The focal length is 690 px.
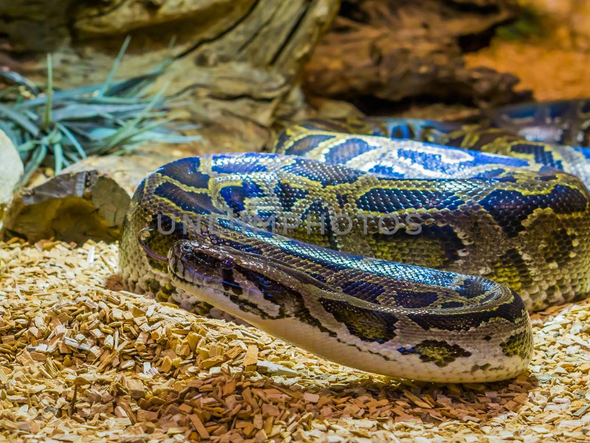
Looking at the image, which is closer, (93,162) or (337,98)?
(93,162)

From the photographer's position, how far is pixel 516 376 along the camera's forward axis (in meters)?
4.33

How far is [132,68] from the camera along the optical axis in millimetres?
8759

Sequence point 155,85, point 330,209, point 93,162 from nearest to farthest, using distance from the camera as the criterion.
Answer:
1. point 330,209
2. point 93,162
3. point 155,85

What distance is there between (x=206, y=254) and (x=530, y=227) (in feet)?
8.67

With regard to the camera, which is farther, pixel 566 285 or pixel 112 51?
pixel 112 51

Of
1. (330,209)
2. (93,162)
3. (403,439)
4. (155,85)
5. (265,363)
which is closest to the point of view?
(403,439)

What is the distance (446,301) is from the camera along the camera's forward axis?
421cm

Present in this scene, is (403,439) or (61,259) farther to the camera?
(61,259)

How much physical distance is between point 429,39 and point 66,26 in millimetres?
5970

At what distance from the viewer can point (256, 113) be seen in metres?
8.87

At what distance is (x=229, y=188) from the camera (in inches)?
214

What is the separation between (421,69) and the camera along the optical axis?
34.4 feet

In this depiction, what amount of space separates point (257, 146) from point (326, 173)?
3.04 meters

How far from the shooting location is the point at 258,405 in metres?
3.75

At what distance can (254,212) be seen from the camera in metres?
5.40

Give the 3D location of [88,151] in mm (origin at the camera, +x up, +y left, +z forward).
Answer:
(771, 2290, 7644)

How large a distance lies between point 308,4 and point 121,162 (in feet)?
12.0

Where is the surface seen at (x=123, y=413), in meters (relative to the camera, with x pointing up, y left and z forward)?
(-1.03, 0.92, 3.70)

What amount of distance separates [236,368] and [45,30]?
6.10 m

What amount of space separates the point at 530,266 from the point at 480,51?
9.28 metres

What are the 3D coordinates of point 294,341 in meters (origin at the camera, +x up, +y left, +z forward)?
(-0.70, 0.00, 4.03)

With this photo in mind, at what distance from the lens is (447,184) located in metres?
5.28
